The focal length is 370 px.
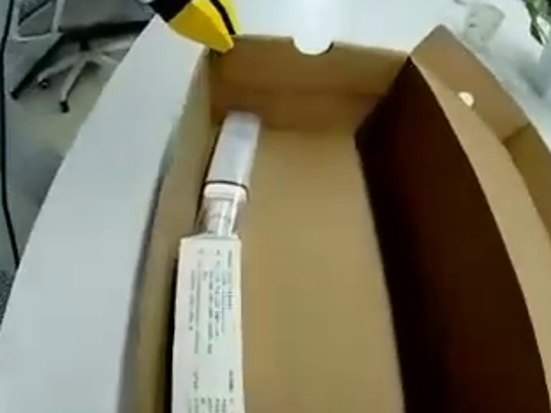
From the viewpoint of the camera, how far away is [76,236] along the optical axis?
0.234 meters

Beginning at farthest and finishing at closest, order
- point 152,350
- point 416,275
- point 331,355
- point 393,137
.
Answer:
point 393,137 → point 416,275 → point 331,355 → point 152,350

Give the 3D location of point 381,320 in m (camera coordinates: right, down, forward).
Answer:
(0.064, 0.068, 0.210)

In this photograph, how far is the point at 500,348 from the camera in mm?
137

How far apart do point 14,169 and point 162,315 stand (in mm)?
202

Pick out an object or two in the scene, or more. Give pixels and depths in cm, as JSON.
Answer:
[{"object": "open shoe box", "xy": [412, 252], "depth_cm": 22.8}, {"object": "tube", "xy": [224, 173], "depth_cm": 23.8}]

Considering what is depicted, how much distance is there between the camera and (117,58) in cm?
182.5

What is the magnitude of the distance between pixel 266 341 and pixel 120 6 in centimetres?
208.1

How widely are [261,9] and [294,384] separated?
521 mm

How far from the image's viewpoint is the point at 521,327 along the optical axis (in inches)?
5.03

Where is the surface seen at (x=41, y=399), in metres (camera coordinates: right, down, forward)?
(-0.136, 0.104, 0.161)

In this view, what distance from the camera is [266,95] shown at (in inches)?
11.23

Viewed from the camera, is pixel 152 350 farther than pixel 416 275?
No

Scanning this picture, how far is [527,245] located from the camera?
18.5 centimetres

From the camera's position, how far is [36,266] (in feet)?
0.710

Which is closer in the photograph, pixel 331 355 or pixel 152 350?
pixel 152 350

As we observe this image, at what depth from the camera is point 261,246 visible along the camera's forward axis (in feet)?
0.775

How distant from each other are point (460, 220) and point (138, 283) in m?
0.192
